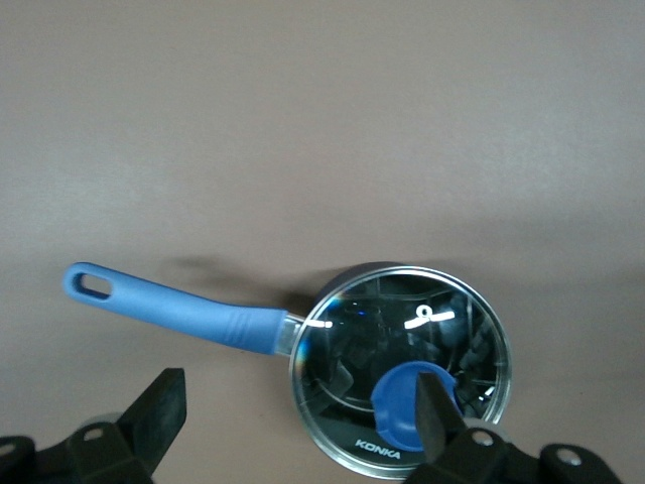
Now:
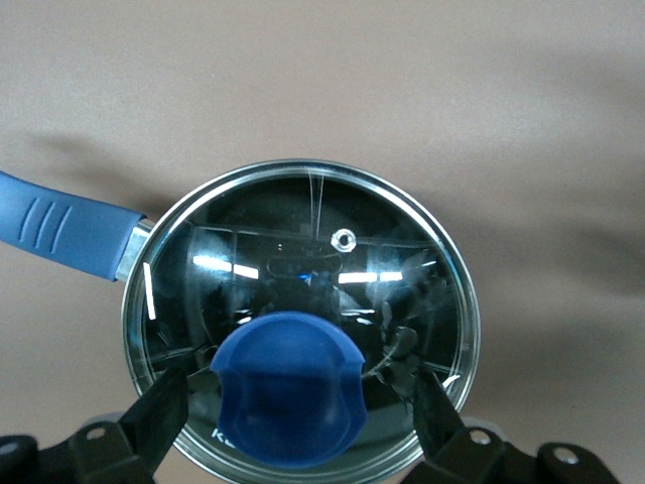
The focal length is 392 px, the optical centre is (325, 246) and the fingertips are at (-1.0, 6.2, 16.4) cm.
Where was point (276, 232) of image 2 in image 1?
[377, 310]
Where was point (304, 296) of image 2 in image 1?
[407, 349]
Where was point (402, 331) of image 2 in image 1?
[464, 363]
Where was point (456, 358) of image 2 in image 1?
[498, 372]
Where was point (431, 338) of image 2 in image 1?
[482, 363]
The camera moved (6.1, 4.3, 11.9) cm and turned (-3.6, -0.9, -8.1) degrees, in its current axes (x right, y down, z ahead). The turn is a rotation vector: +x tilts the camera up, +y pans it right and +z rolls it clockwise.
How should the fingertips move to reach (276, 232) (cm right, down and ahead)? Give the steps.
Match in image 1: (377, 310)
Lens distortion: small
Without the rotation = (377, 310) rotated by (3.6, 0.9, 8.1) degrees = (375, 292)
Shift in x = 375 - 276 = 99 px
Pixels from centre = 375 - 325 = 50 px
Depth = (focal length × move right - pixels from centre × move ahead) / shift = (392 × 6.1 - 50 × 11.9) / 99 = (2391.2 - 595) / 99 = 1796.2 / 99 = 18.1 cm
Right of the camera = (x - centre x) × depth / focal length = (276 - 325) × 18.1 / 392 = -2.3 cm
Down from the camera = (y - centre y) × depth / focal length = (232 - 246) × 18.1 / 392 = -0.6 cm
Offset = (right, down, depth) - fingertips = (-2.3, -0.6, 18.1) - (-1.0, 6.2, 16.4) = (-1.3, -6.8, 1.7) cm
Between the fingers? no
